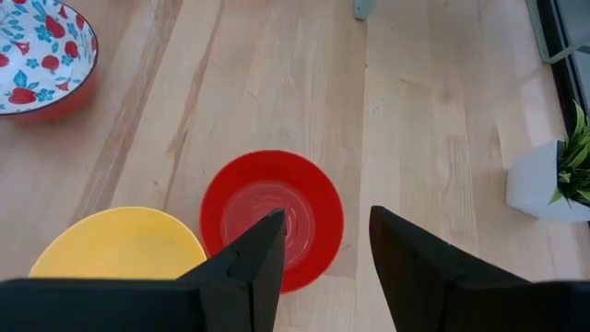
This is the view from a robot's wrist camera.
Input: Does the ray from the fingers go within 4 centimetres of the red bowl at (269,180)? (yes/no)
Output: No.
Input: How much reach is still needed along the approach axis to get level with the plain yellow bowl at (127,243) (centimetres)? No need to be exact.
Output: Approx. 11 centimetres.
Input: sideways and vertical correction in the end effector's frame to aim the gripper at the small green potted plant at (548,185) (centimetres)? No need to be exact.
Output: Right 24 centimetres, down 6 centimetres.
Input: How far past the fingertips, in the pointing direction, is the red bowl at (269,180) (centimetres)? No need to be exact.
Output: Approx. 17 centimetres.
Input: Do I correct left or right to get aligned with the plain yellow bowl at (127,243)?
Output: Left.
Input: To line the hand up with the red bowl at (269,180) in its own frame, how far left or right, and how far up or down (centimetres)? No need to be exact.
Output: Left 4 centimetres, down 6 centimetres.
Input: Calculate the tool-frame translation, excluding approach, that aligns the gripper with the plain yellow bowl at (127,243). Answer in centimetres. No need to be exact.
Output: Left 15 centimetres, down 9 centimetres.
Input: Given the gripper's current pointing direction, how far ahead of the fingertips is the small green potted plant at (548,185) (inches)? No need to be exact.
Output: Approx. 7 inches.
